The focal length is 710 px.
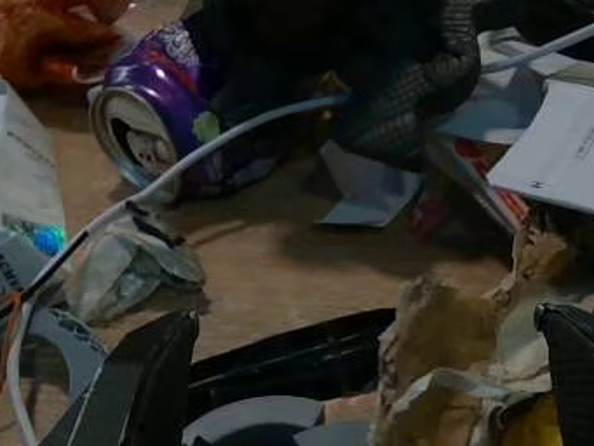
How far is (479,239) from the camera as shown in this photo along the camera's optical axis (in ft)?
0.85

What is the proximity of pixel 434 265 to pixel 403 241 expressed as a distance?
0.69 inches

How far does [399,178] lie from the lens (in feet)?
0.87

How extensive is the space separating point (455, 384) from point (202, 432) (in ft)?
0.23

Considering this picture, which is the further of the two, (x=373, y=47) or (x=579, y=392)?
(x=373, y=47)

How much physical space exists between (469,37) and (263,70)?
75 mm

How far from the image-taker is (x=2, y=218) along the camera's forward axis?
253mm

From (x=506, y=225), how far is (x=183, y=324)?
0.16 metres

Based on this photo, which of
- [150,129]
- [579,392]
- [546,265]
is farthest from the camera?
[150,129]

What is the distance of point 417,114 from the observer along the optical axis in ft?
0.78

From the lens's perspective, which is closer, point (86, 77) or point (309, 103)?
point (309, 103)

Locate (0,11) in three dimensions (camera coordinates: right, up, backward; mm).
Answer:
(-153, 109, -371)

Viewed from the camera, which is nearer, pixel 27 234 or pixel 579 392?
pixel 579 392

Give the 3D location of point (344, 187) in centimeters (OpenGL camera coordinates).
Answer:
(1.9, 1.4, -28.0)

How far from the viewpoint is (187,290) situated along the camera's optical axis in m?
0.24

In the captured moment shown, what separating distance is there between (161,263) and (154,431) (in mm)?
156

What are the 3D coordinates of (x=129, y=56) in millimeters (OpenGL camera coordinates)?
(-65, 65, -280)

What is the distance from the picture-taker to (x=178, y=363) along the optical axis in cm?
9.5

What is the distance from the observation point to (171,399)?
0.09 metres

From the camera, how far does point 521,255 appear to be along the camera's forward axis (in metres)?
0.20

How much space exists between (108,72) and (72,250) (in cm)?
8.0

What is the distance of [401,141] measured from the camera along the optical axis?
9.35 inches

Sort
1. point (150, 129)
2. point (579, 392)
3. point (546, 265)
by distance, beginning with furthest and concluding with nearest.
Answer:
1. point (150, 129)
2. point (546, 265)
3. point (579, 392)
